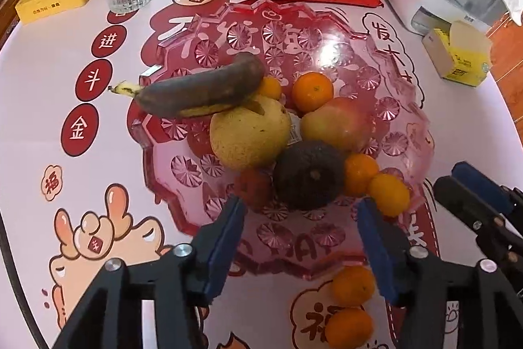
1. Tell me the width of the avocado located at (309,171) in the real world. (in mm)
54mm
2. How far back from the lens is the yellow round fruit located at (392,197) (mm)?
185mm
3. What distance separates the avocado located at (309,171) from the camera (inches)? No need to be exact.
6in
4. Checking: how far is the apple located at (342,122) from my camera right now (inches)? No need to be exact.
9in
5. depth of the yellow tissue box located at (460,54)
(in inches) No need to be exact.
15in
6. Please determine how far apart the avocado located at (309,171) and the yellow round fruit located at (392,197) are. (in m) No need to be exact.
0.08m
